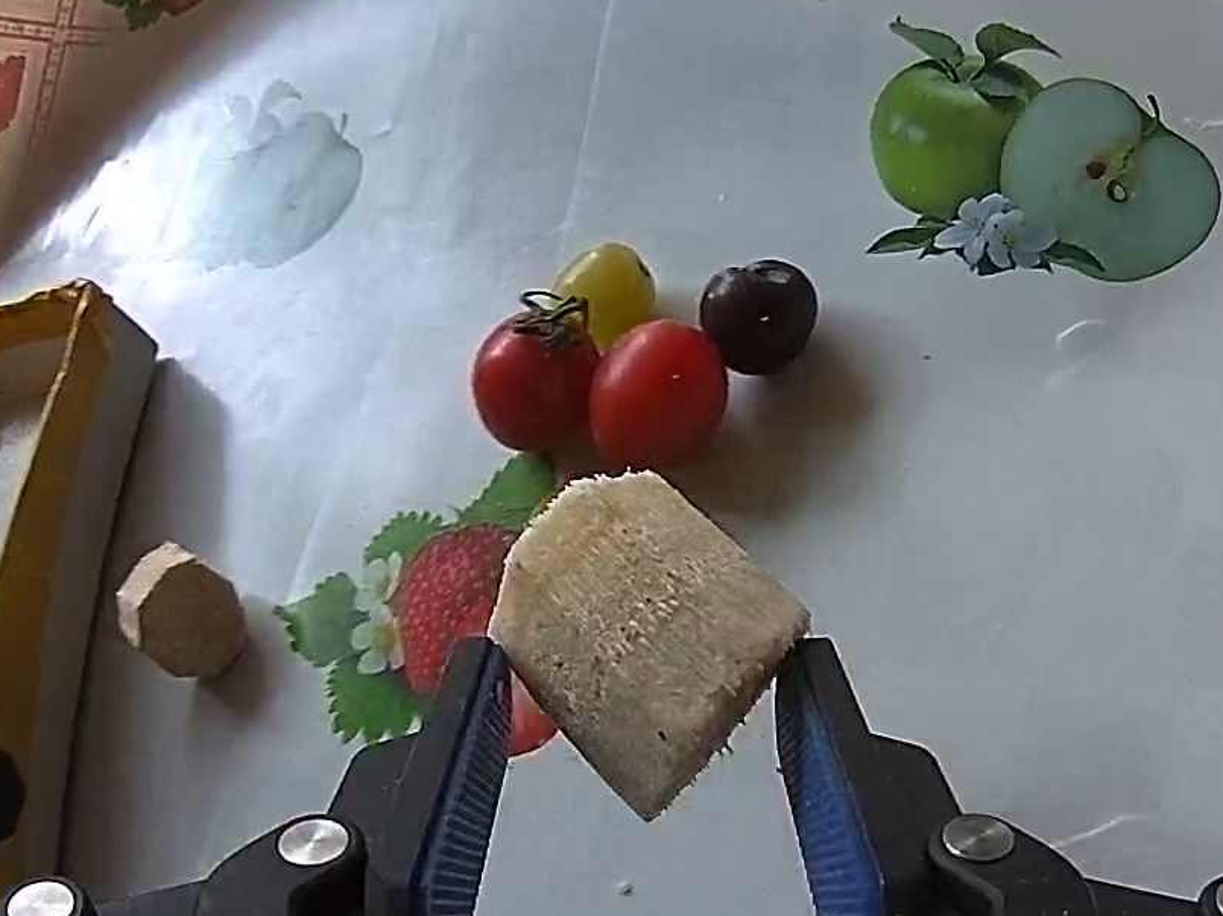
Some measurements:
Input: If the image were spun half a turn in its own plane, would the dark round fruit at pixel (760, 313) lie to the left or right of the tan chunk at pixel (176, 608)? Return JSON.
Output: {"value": "left"}
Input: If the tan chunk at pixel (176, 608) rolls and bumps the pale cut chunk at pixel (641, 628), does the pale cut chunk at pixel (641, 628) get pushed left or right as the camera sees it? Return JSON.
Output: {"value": "right"}
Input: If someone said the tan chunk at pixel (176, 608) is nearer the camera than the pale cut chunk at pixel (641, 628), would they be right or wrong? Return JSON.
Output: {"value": "wrong"}
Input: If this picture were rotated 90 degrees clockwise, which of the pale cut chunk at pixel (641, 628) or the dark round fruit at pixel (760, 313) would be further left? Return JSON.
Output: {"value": "the pale cut chunk"}
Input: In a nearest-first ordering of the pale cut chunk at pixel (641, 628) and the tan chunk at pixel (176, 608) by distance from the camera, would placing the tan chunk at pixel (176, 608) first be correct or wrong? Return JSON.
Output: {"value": "wrong"}
